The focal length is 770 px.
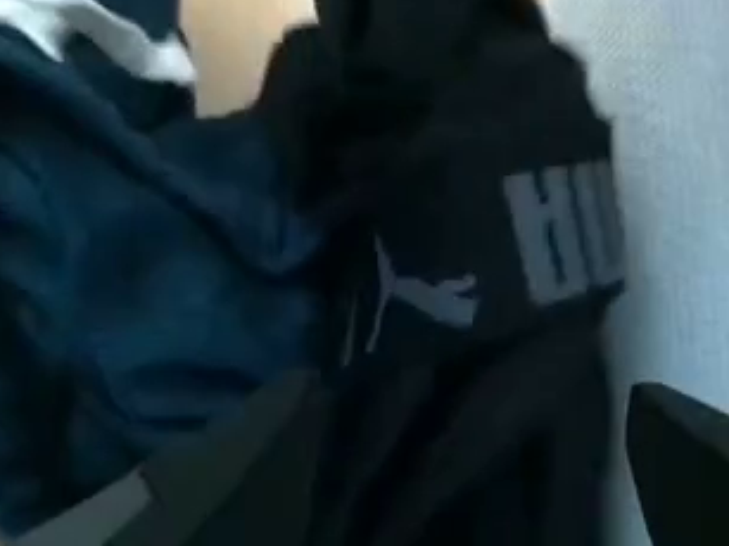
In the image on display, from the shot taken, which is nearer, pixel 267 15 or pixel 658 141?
pixel 658 141

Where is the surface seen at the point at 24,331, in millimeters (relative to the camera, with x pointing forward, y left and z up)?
(153, 67, -12)

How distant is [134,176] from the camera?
0.153 metres

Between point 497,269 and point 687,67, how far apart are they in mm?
87

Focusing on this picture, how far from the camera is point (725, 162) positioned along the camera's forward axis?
0.163 metres

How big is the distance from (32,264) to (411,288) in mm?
75

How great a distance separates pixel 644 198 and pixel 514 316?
0.074 m

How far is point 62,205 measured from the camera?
0.149 meters

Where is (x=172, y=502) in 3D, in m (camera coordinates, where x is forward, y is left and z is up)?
(0.069, 0.017, -0.021)

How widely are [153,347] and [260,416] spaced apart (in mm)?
63

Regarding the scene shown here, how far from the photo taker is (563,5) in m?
0.244

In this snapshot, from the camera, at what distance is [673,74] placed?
0.610 ft

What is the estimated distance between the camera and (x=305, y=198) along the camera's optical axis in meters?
0.152

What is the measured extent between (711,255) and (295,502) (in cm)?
11.0

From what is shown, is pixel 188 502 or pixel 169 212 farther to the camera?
pixel 169 212

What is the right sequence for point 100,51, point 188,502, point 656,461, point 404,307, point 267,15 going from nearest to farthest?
point 188,502
point 656,461
point 404,307
point 100,51
point 267,15

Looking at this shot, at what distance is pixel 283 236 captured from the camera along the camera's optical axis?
150 mm

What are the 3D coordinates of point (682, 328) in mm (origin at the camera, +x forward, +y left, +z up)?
(165, -70, -12)

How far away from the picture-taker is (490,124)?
0.139 meters

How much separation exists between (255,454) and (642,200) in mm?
139

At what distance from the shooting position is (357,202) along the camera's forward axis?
0.468ft

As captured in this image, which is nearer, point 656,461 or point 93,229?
point 656,461

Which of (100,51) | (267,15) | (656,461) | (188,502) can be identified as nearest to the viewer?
(188,502)
